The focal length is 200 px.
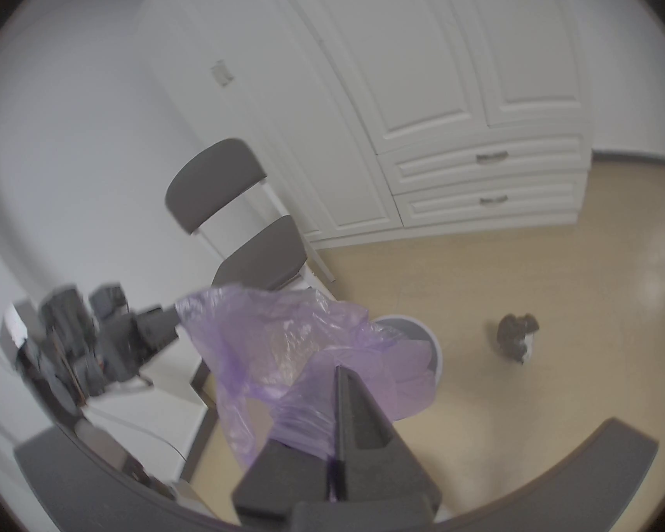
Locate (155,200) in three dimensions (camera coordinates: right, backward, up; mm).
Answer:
(-954, -834, 355)

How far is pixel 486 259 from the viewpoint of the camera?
2.207 ft

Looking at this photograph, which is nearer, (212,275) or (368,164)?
(368,164)

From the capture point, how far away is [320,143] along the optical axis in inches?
28.44

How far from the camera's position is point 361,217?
96.1cm

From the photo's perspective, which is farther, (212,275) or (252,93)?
(212,275)

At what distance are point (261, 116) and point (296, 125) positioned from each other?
0.16 metres

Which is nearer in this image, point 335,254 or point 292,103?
point 292,103

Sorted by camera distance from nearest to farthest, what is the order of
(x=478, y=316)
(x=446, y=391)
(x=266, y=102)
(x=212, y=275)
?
(x=446, y=391), (x=478, y=316), (x=266, y=102), (x=212, y=275)

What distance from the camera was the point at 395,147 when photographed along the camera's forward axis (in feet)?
2.10

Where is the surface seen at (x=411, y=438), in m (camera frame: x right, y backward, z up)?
(0.221, -0.433, -0.482)

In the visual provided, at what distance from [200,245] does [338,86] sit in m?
1.07

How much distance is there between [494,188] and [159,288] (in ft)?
5.21

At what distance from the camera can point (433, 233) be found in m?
0.89

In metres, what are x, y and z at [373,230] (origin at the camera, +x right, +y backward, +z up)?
(0.207, -0.998, 0.179)

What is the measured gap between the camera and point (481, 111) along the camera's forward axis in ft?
1.41

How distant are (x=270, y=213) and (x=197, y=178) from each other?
0.56 metres

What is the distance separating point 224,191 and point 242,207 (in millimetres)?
728

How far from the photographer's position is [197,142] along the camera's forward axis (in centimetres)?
101.6

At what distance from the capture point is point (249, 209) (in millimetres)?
1365

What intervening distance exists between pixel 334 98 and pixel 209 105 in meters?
0.60

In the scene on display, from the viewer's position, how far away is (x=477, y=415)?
387 mm

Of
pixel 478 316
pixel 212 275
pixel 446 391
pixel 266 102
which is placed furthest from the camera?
pixel 212 275
